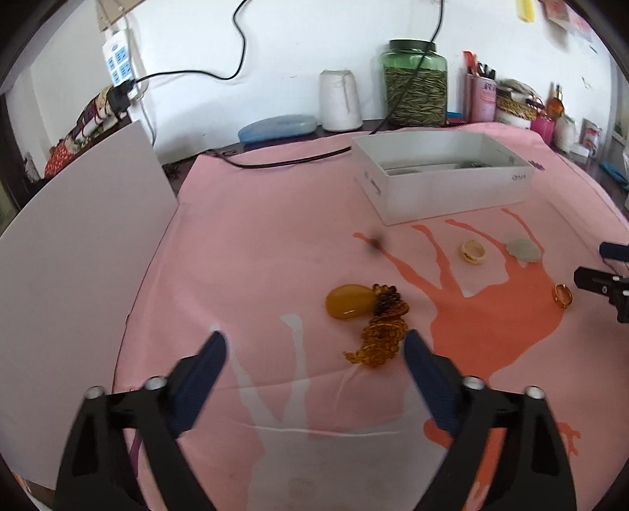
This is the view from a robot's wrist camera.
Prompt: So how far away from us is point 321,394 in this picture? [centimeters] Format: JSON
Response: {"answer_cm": 11.2}

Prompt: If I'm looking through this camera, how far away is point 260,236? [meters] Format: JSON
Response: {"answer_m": 0.211}

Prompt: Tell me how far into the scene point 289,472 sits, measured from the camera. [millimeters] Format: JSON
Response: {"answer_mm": 83}

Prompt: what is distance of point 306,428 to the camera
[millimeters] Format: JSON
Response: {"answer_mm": 99}

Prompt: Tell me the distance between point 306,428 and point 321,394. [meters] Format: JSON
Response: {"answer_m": 0.020}

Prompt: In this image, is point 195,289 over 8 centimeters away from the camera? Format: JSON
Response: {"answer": true}

